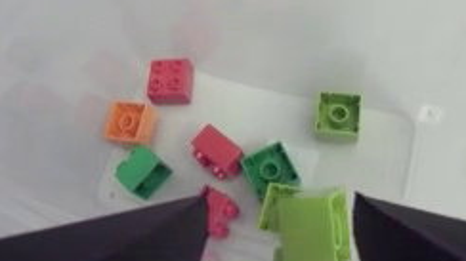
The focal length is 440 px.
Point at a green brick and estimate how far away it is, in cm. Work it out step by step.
Location: (335, 103)
Edges: (335, 142), (339, 94)
Apparent span = √((339 - 335)² + (142 - 94)²) = 48 px
True span ≈ 3.6 cm
Depth = focal length × true span / apparent span = 440 × 3.6 / 48 = 33.0 cm
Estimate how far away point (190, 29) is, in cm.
30.5
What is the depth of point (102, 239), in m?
0.074
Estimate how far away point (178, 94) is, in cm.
32.7
